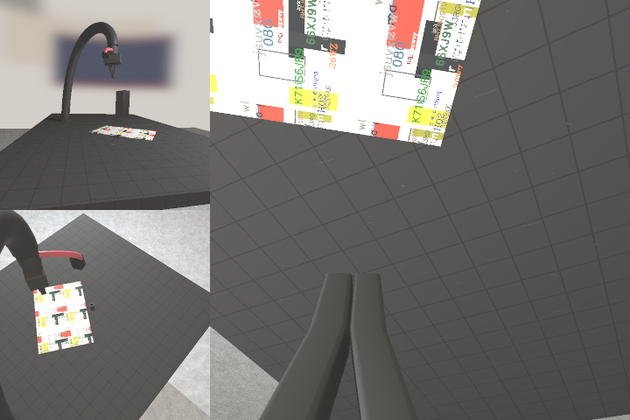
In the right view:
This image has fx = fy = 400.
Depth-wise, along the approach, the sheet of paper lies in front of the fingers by 28.0 centimetres.
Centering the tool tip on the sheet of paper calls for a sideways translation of 6.2 centimetres to the left.
